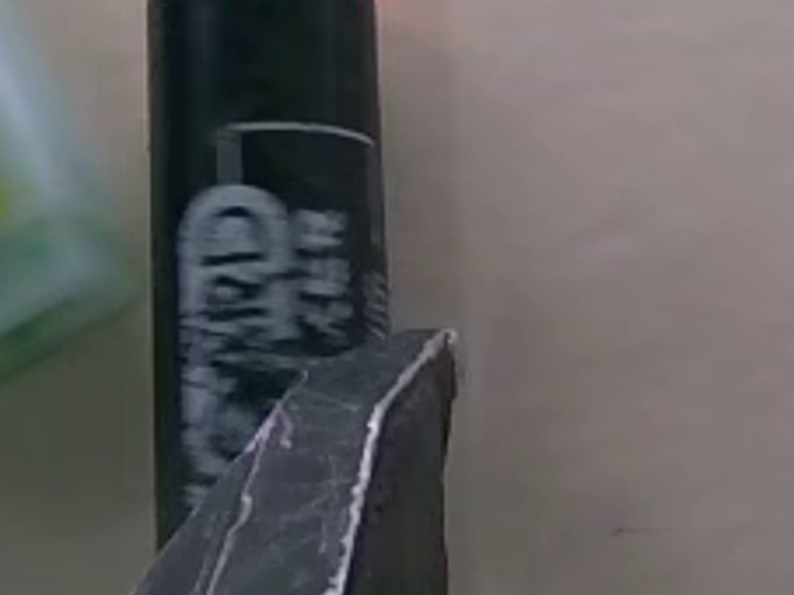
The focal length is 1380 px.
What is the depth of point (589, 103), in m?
0.13
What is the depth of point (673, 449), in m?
0.12
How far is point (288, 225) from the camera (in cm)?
10.9
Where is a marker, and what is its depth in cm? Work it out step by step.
Pixel: (267, 257)
Edge pixels: (150, 230), (381, 225)
Apparent size = √((381 - 150)² + (230 - 225)²) = 231 px
Actual size ≈ 1.8 cm
Distance = focal length · actual size / apparent size = 1380 · 1.8 / 231 = 10.8 cm
